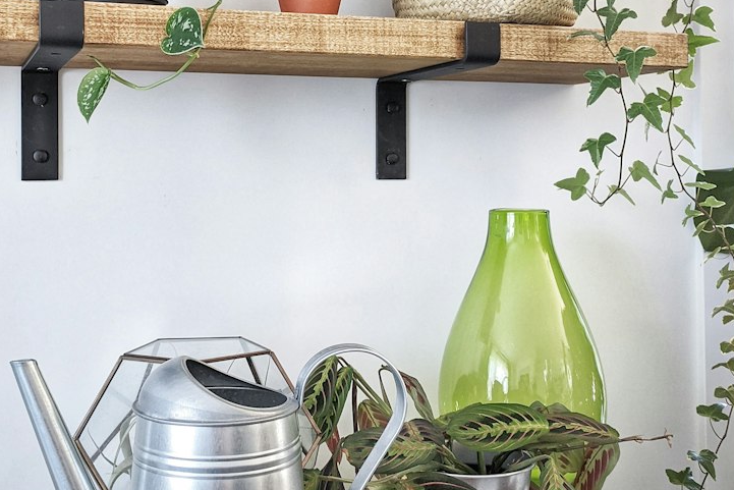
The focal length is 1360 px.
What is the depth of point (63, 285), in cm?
138.8
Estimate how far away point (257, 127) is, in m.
1.462
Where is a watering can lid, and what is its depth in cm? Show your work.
Location: (208, 395)
Endpoints: (139, 390), (295, 404)
Apparent span = sqrt((295 - 139)^2 + (404 - 390)^2) = 157 px
True span: about 12.2 cm
Depth = focal length * true span / apparent span = 1360 * 12.2 / 157 = 105.7 cm
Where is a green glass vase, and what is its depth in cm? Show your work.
Location: (521, 327)
Endpoints: (506, 207), (526, 400)
Apparent span = sqrt((526 - 506)^2 + (400 - 207)^2) = 194 px
True span: about 19.6 cm
Depth = focal length * true span / apparent span = 1360 * 19.6 / 194 = 137.4 cm
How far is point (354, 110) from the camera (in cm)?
149.9
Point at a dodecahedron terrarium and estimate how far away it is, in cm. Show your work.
Location: (127, 384)
Endpoints: (78, 447), (270, 350)
Apparent span = sqrt((270 - 78)^2 + (447 - 350)^2) = 215 px
True span: about 19.9 cm
Depth = focal length * true span / apparent span = 1360 * 19.9 / 215 = 125.9 cm
